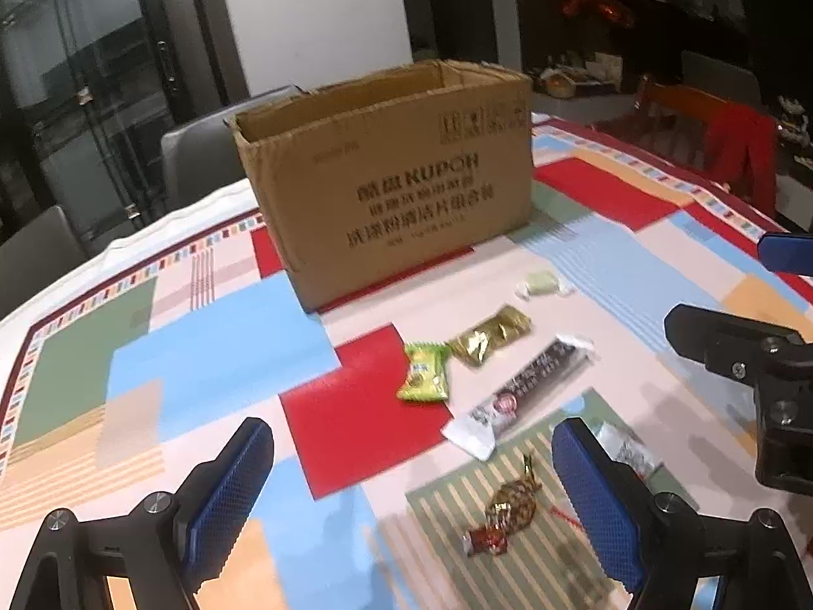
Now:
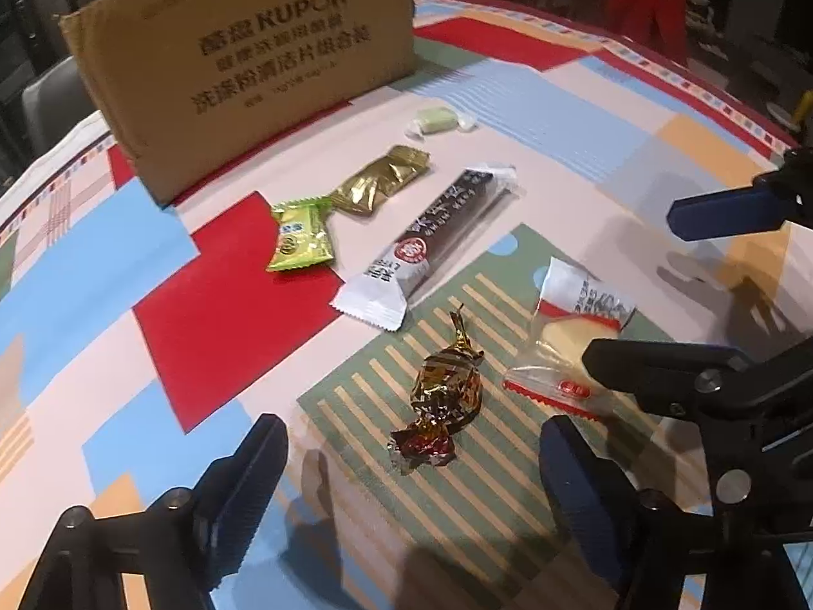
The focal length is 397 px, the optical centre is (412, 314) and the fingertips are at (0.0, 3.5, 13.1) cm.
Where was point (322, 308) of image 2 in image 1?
[434, 433]
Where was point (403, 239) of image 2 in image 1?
[500, 393]
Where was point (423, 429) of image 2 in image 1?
[489, 530]
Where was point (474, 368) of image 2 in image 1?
[532, 497]
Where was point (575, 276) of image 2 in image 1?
[618, 437]
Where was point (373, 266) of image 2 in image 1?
[476, 411]
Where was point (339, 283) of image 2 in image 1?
[449, 417]
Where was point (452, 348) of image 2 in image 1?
[520, 480]
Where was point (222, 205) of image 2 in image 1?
[362, 328]
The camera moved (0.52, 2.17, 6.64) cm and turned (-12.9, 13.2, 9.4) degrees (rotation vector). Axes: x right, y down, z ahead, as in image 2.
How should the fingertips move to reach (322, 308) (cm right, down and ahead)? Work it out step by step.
Same point in image 1: (434, 433)
Lens distortion: too large to triangulate
Estimated depth ≈ 16.8 cm
Right of the camera = (x - centre x) × depth / focal length = (322 - 412) × 16.8 / 397 = -3.8 cm
Down from the camera = (y - centre y) × depth / focal length = (308 - 314) × 16.8 / 397 = -0.3 cm
Offset = (right, down, depth) - fingertips = (-3.8, -0.3, 16.8) - (0.0, 3.5, 13.1) = (-3.8, -3.8, 3.7) cm
Is that point where the fingertips would close? no
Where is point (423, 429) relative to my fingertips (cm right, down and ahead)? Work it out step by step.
Same point in image 1: (489, 530)
Lens distortion: too large to triangulate
Estimated depth ≈ 12.2 cm
Right of the camera ≈ 0.4 cm
Down from the camera ≈ 3.7 cm
Offset = (right, down, depth) - fingertips = (0.4, 3.7, 12.2) - (0.0, 3.5, 13.1) = (0.4, 0.2, -0.9) cm
Is that point where the fingertips would close? yes
